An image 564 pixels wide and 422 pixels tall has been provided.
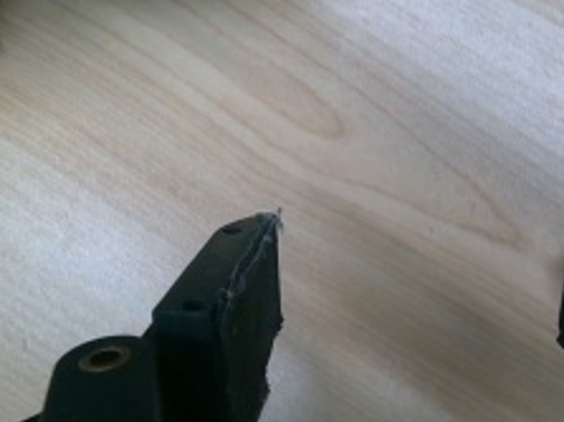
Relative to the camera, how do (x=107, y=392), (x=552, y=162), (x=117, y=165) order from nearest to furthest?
(x=107, y=392) < (x=552, y=162) < (x=117, y=165)

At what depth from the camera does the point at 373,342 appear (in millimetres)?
124

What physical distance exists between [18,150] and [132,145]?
28 mm

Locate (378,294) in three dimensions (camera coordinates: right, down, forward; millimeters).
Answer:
(22, 19, 125)

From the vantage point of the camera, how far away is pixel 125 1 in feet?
0.47

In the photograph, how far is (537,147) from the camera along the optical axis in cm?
12.1

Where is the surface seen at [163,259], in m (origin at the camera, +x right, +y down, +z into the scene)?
(-0.027, 0.012, 0.136)

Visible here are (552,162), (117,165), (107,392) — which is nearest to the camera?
(107,392)

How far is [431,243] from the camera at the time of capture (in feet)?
0.41

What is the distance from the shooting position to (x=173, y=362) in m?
0.07

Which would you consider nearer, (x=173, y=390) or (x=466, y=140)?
(x=173, y=390)

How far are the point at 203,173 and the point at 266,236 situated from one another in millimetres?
45

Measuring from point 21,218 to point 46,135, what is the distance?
0.069ft

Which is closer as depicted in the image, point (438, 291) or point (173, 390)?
point (173, 390)

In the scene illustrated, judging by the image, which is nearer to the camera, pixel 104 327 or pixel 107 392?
pixel 107 392

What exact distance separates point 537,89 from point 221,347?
0.315ft

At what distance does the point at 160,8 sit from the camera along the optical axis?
0.14m

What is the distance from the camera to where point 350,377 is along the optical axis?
12.4 centimetres

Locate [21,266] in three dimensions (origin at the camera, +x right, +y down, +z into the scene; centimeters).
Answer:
(-6.1, 1.4, 14.3)

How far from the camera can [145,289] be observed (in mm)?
136

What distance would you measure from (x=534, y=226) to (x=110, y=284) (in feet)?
0.33

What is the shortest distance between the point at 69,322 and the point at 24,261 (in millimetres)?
19

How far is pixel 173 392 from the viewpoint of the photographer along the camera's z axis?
74 mm
